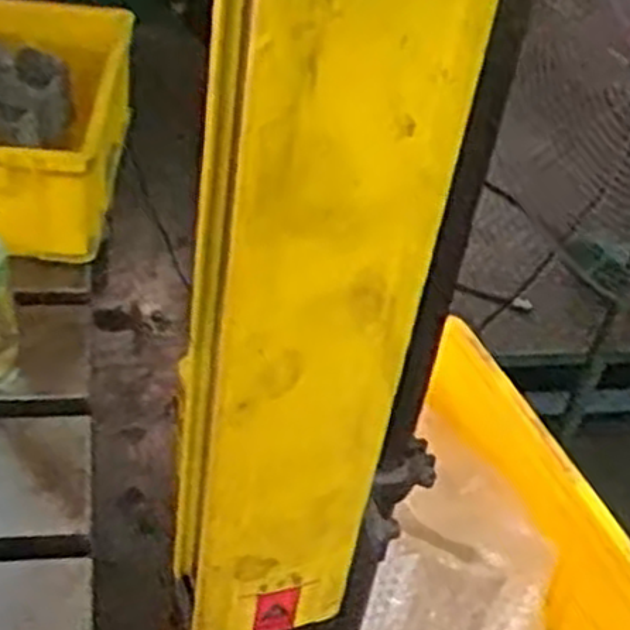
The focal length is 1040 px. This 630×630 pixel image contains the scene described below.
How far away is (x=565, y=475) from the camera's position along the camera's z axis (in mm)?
975

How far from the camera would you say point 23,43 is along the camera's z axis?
1242 millimetres

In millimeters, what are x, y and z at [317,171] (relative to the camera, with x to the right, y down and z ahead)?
(1, -42, 308)

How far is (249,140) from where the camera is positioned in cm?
30.0

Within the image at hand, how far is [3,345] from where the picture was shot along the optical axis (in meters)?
0.916

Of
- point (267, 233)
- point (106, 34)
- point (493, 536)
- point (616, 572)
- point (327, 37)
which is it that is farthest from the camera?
point (106, 34)

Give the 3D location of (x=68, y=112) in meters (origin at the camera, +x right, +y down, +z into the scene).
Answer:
(-0.279, -0.229, 1.180)

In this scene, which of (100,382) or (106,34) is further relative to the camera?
(100,382)

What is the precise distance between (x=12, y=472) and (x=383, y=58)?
2.124 feet

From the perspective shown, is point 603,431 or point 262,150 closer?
point 262,150

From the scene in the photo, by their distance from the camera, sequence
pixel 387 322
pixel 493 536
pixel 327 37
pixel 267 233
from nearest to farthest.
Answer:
pixel 327 37 < pixel 267 233 < pixel 387 322 < pixel 493 536

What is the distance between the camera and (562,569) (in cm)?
96.9

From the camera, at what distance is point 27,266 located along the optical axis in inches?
40.59

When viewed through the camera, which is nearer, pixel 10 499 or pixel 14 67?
pixel 10 499

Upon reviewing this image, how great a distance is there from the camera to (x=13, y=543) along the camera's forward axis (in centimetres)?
77.8

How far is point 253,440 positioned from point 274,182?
119 mm

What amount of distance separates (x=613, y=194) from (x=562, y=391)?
36.36 inches

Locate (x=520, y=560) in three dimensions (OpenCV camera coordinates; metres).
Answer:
(0.198, 0.236, 0.993)

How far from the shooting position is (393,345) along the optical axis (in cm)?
36.9

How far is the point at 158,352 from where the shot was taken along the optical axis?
2619 mm

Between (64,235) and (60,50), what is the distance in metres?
0.280

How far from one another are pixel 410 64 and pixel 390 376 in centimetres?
12.4

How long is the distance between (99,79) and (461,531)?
0.636 meters
